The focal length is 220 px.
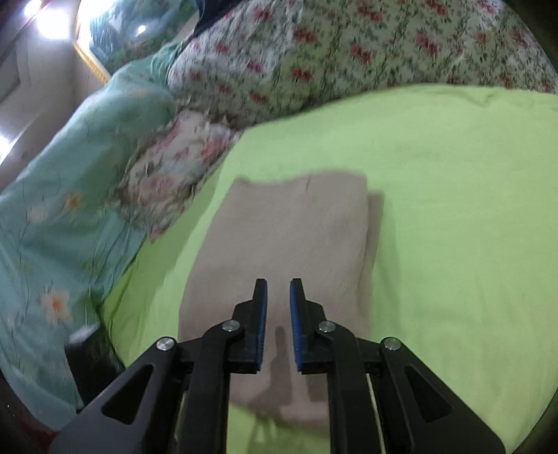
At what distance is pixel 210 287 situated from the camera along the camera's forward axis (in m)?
0.219

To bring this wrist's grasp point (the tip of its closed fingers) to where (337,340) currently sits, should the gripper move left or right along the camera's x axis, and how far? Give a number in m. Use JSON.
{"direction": "right", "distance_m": 0.020}

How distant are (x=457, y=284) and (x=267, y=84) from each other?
52.6cm

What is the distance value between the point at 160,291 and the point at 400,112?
58.3 cm

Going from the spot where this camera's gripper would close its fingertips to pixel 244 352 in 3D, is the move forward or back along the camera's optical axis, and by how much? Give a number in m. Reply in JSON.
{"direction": "back", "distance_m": 0.064}

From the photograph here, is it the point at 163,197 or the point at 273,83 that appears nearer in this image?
the point at 273,83

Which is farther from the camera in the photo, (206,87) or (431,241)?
(206,87)

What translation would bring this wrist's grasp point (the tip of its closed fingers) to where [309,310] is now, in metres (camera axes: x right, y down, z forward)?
(0.013, -0.001, -0.040)

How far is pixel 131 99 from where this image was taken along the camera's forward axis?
0.453 meters

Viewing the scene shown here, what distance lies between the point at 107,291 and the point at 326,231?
25.11 inches

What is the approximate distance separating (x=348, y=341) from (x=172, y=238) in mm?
540

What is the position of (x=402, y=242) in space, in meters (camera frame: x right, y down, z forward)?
(0.135, 0.013, 0.202)

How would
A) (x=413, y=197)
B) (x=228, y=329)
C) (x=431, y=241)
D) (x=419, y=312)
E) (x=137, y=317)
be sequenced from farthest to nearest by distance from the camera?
1. (x=137, y=317)
2. (x=413, y=197)
3. (x=431, y=241)
4. (x=419, y=312)
5. (x=228, y=329)

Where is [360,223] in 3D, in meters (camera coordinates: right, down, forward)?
(0.077, -0.006, 0.188)

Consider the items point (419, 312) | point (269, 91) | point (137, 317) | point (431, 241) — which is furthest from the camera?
point (269, 91)

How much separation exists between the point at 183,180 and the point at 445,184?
23.89 inches

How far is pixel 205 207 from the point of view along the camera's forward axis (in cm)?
50.0

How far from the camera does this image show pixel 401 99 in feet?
0.986

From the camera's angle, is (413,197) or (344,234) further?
(413,197)

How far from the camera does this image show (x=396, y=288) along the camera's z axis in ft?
0.595

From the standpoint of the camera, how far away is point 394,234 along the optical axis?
21.2 cm

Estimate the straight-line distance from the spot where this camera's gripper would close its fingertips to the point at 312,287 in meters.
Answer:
0.052

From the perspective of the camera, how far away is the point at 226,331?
7.2 cm

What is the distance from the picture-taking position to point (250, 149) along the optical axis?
20.10 inches

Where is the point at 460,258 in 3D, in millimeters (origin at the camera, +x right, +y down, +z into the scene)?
(180, 28, 152)

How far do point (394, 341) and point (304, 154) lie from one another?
0.365 metres

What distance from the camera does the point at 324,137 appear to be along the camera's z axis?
37.1 centimetres
